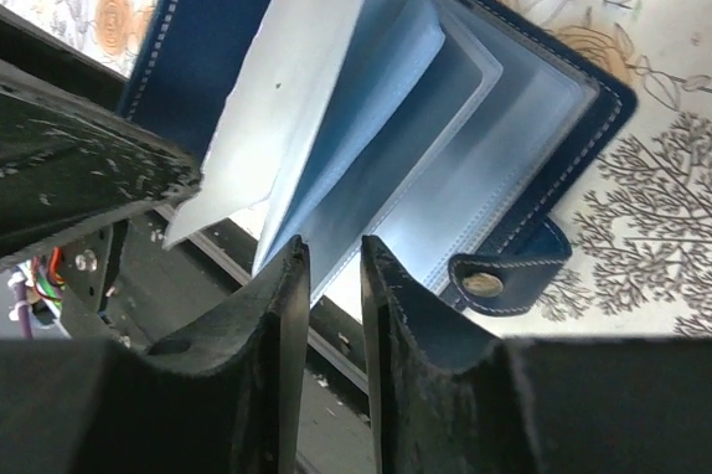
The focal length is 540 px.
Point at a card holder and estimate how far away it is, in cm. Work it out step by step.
Location: (498, 241)
Edge pixels: (156, 18), (547, 213)
Size in pixels = √((547 − 156)² + (213 − 18)²) = 437 px
Physical size ≈ 11.9 cm
Distance = focal length × physical size ÷ size in pixels = 540 × 11.9 ÷ 437 = 14.7 cm
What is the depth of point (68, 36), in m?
0.338
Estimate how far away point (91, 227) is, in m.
0.146
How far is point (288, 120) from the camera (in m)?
0.149
